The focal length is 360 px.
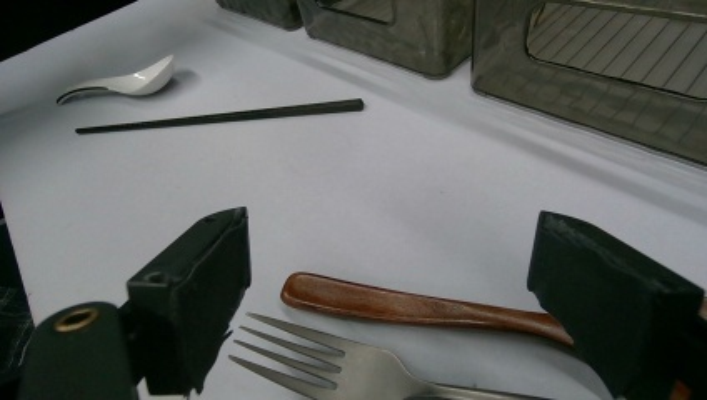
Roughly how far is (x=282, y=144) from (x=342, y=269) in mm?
104

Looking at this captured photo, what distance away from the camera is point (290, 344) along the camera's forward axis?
0.15 meters

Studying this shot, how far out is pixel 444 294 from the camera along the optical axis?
0.15m

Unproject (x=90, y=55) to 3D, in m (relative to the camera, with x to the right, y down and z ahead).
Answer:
(-0.297, -0.163, 0.406)

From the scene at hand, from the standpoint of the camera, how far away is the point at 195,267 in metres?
0.07

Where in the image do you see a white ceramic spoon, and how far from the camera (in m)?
[125,80], 0.315 m

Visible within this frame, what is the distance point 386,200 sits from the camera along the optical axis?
0.608 ft

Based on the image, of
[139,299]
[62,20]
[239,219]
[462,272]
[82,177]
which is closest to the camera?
[139,299]

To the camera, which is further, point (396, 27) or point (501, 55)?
point (396, 27)

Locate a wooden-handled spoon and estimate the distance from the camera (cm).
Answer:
[417, 307], 14.1 cm

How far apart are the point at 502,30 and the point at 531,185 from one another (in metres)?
0.08

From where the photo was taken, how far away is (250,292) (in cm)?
16.7

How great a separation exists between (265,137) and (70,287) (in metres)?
0.14

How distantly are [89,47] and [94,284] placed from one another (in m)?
0.37

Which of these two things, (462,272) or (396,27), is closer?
(462,272)

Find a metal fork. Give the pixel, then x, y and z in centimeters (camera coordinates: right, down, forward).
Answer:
[334,360], at (-0.7, 6.1, 13.8)

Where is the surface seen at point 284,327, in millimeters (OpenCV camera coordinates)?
(-29, 53, 152)

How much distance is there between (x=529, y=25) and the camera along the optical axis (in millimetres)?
174

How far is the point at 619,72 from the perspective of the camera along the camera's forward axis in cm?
20.8

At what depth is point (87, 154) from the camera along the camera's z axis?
0.28 metres
